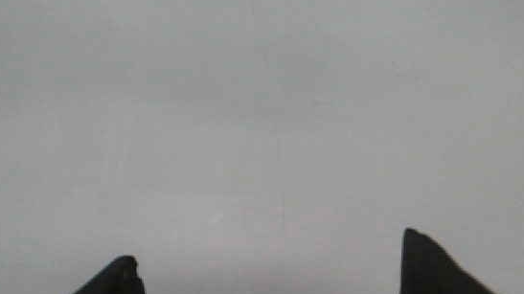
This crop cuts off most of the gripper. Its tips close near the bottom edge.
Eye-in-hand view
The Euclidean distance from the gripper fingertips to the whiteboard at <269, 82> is 200 millimetres.
